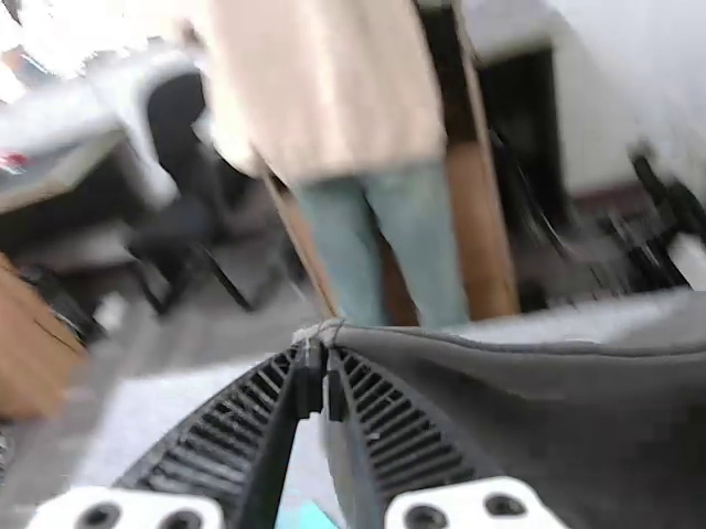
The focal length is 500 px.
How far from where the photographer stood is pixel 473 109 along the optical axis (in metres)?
1.054

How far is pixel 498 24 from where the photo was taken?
1.407 m

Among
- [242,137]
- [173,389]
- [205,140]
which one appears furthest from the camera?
[205,140]

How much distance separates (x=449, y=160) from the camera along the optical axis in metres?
1.063

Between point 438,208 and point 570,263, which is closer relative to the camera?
point 438,208

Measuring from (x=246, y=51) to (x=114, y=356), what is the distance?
1.587m

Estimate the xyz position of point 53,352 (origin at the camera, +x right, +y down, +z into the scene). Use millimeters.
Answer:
(-1128, 360, 1977)

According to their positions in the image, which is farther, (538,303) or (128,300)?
(128,300)

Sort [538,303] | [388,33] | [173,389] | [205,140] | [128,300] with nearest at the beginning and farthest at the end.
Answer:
[173,389]
[388,33]
[538,303]
[205,140]
[128,300]

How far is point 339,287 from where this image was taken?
1.144 m

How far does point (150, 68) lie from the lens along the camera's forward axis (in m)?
1.936

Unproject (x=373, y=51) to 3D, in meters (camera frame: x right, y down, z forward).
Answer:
(0.052, -0.349, 0.844)

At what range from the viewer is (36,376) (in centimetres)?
188.4

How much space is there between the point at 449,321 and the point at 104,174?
64.28 inches

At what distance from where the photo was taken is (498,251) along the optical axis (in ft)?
3.873

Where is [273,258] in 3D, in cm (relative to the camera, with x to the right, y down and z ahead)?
(-30.5, -0.8, 222.0)

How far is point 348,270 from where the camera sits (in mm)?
1105

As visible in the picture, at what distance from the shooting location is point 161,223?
1.921 m

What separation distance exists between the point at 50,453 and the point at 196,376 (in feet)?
4.603

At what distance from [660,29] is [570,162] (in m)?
0.424

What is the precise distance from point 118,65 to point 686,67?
1862 millimetres

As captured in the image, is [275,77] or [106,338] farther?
[106,338]

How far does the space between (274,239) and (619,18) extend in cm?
155.8
